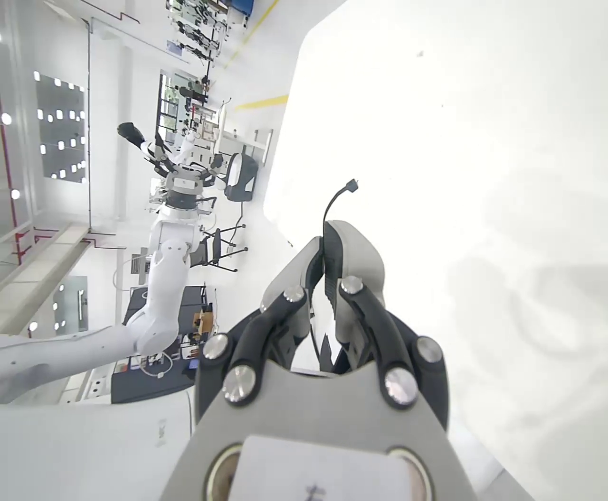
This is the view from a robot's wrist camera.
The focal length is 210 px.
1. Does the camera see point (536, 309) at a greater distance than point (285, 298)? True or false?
True.
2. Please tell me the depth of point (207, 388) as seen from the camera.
60mm.
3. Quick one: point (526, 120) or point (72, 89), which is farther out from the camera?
Point (72, 89).
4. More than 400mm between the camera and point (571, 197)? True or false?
False.
